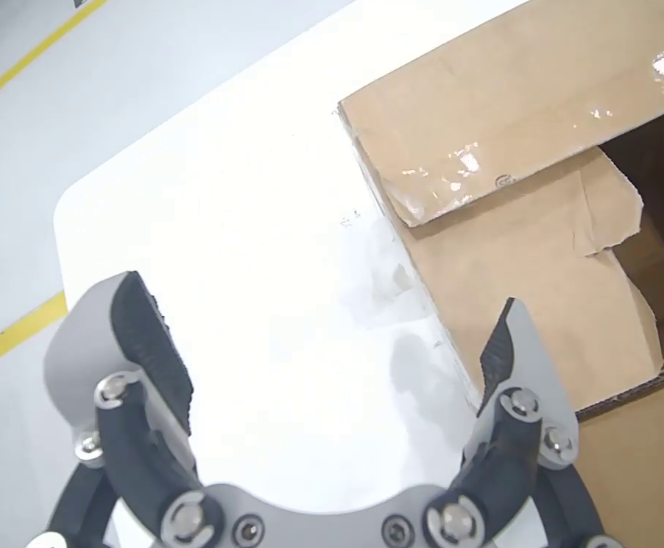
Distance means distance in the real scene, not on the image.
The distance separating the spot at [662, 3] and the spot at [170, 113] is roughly 58.7 inches.
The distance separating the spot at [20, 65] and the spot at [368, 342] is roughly 95.8 inches.
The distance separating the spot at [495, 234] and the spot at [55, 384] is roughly 8.1 inches.
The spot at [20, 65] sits 67.6 inches from the camera.
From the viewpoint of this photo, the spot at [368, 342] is 14.4 inches away.
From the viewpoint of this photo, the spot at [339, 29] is 18.4 inches away.
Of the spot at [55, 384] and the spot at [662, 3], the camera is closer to the spot at [55, 384].
